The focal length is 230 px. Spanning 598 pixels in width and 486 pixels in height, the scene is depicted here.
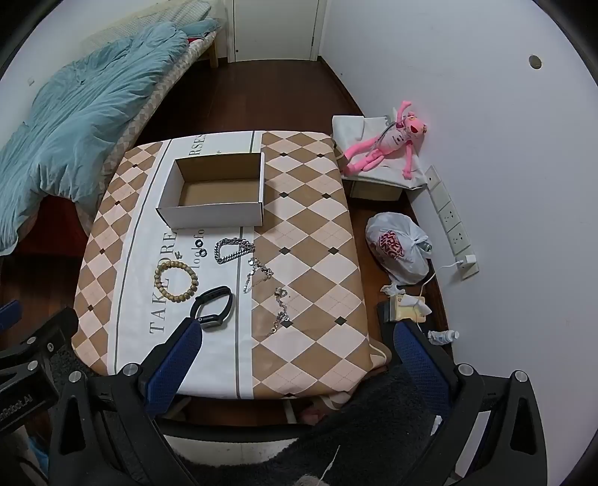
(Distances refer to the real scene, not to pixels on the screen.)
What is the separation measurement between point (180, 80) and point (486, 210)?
8.135 ft

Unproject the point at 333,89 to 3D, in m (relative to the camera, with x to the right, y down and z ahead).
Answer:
(0.302, -1.365, 1.538)

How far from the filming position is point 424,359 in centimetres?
7.5

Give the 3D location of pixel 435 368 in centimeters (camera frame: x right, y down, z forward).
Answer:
(5.2, 4.2, 6.7)

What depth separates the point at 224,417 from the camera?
603 mm

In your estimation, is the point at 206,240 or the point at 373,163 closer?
the point at 206,240

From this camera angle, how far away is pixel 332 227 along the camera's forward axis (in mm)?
419

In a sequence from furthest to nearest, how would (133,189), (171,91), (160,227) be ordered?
(171,91), (133,189), (160,227)

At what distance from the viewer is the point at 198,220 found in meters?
0.37

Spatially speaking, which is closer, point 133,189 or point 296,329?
point 296,329

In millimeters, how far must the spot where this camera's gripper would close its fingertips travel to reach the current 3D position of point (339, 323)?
239

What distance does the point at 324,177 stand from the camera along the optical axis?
0.47 meters

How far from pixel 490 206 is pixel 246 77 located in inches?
78.99

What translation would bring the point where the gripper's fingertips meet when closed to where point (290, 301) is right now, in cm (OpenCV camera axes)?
(-1.2, 3.8, 22.8)

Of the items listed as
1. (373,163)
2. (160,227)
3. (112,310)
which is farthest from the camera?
(373,163)

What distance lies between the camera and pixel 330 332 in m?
0.34

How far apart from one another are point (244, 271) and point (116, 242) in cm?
29.1

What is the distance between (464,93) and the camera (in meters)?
0.46

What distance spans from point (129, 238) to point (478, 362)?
3.436ft

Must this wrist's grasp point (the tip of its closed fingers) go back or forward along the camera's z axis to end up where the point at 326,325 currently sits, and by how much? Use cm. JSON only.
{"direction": "forward", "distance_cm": 21.6}

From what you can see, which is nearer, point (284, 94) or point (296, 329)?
point (296, 329)

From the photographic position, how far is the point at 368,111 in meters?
1.17

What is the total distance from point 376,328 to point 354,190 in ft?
1.79

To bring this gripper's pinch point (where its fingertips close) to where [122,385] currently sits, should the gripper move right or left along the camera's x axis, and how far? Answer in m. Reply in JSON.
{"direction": "left", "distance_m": 0.061}

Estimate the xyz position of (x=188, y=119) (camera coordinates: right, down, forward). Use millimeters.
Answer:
(-722, -895, 1224)

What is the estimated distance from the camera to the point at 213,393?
28.8 centimetres

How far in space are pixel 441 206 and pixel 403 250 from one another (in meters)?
0.25
